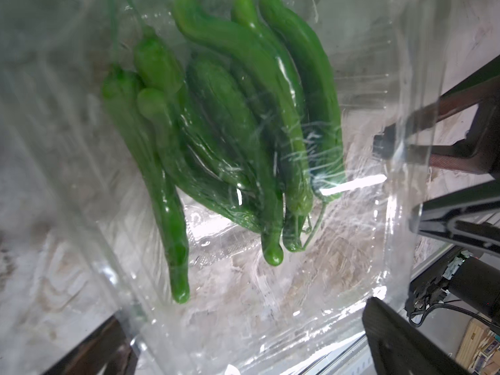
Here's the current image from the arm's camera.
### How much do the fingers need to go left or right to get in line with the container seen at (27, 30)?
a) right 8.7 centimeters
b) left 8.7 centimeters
b)

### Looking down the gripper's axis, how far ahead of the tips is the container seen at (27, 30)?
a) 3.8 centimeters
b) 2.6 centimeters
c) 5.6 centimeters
a)

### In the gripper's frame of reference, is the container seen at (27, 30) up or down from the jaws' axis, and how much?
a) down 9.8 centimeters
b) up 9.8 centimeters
b)

